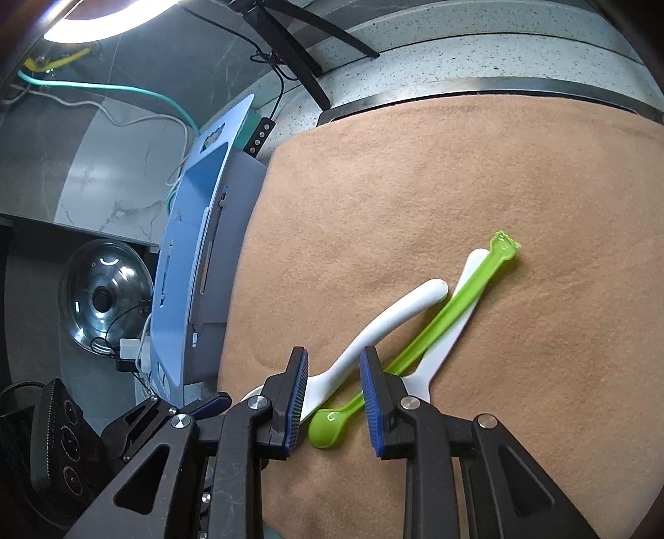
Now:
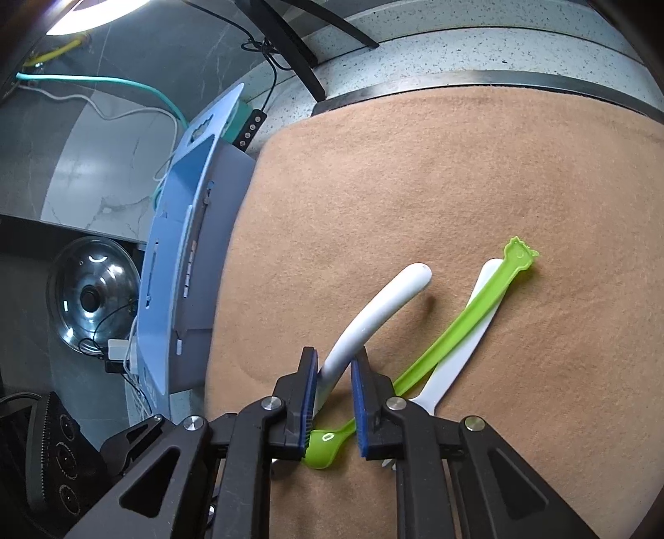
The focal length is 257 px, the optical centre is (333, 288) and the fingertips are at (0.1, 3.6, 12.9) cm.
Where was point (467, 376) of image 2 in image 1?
[458, 354]
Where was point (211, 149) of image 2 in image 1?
[226, 156]
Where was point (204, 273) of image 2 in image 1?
[219, 271]
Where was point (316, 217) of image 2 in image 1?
[323, 217]
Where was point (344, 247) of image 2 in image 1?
[348, 243]
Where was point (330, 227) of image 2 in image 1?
[335, 226]
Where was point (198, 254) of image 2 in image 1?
[214, 253]
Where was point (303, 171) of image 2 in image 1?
[311, 176]
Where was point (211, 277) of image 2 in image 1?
[226, 274]
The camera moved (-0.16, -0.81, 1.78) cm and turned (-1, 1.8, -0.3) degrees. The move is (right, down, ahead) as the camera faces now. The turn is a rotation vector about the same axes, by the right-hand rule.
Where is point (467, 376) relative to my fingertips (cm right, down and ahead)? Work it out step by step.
Same point in image 1: (458, 354)
Lens distortion: too large to triangulate
Depth ≈ 9.8 cm
Right of the camera ≈ 5.9 cm
Down from the camera ≈ 3.9 cm
From the fingertips = (right, down, depth) − fingertips = (5.9, 3.9, 9.8) − (0.1, 3.6, 12.9) = (5.8, 0.3, -3.1) cm
Between the fingers? no
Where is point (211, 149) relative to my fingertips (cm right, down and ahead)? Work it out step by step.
Same point in image 1: (226, 156)
Lens distortion: too large to triangulate
Depth ≈ 18.2 cm
Right of the camera ≈ -10.6 cm
Down from the camera ≈ -12.1 cm
From the fingertips = (right, down, depth) − fingertips = (-10.6, -12.1, 18.2) − (0.1, 3.6, 12.9) = (-10.7, -15.7, 5.3) cm
Between the fingers? no
